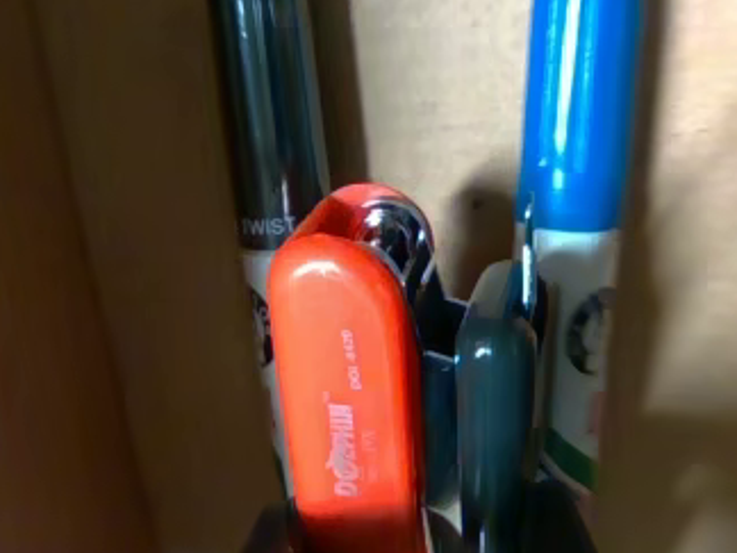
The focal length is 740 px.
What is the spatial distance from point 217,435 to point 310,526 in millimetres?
68

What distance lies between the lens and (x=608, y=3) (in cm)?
8.4

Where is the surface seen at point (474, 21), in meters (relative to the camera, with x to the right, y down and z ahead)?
(0.016, -0.038, 0.110)

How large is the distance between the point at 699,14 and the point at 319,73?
0.188 ft

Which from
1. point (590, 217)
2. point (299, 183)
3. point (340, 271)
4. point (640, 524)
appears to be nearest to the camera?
point (340, 271)

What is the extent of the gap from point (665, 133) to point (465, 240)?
1.38 inches

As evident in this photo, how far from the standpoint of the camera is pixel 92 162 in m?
0.128

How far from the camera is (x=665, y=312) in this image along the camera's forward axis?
120 millimetres

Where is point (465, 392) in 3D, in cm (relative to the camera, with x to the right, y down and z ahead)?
(1.0, 1.2, 7.6)

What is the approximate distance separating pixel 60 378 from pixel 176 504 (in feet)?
0.120

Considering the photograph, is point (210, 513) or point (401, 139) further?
point (210, 513)

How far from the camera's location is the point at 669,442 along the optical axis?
0.412 feet

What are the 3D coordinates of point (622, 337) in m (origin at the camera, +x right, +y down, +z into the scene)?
(0.043, 0.010, 0.121)

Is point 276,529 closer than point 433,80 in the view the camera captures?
Yes

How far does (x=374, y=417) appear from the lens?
0.071 meters

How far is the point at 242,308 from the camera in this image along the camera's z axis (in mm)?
131

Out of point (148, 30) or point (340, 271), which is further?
point (148, 30)

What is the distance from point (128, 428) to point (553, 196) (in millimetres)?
95

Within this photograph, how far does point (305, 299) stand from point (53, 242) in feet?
0.245

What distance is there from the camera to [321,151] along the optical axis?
113mm

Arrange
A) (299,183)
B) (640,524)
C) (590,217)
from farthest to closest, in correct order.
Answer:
(640,524), (299,183), (590,217)

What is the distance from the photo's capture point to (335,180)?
0.121 meters

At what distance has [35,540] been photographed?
12.1cm
